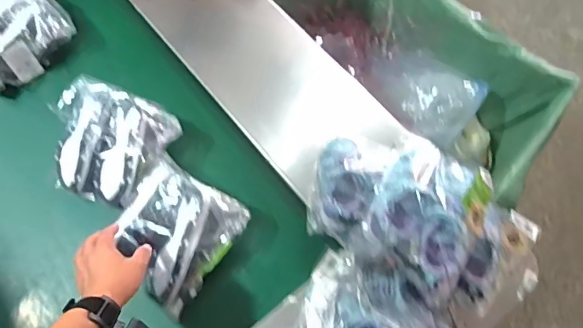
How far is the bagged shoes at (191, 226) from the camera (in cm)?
76.8
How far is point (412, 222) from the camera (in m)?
0.670
